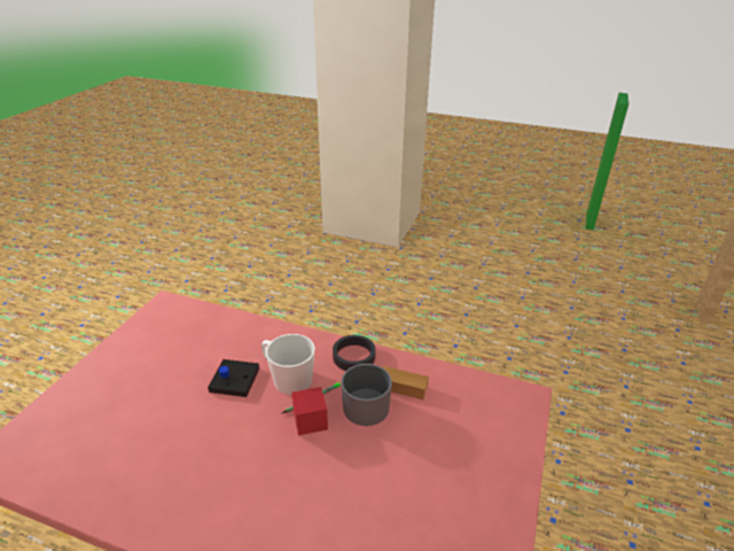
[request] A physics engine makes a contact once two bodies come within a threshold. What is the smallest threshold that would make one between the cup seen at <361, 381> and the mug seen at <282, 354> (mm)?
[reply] 73
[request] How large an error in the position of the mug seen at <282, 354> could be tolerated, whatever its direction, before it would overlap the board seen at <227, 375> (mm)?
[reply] 17
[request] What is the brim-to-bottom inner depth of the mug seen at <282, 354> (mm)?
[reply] 77
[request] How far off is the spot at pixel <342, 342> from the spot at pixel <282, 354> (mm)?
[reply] 140
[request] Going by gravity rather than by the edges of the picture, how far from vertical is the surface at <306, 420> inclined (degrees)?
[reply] 0
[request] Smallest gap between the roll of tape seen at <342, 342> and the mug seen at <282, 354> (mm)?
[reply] 55
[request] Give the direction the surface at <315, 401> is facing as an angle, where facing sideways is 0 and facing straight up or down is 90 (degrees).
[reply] 90
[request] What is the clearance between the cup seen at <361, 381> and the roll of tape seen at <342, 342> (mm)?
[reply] 53
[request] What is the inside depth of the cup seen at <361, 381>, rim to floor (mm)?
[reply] 64
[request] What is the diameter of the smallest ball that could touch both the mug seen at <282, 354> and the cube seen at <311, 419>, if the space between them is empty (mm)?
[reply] 40
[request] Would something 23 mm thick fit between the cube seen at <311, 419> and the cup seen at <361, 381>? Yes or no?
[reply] yes
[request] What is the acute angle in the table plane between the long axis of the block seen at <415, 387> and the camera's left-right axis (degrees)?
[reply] 18
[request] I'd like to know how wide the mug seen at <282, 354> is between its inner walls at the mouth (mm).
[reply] 91
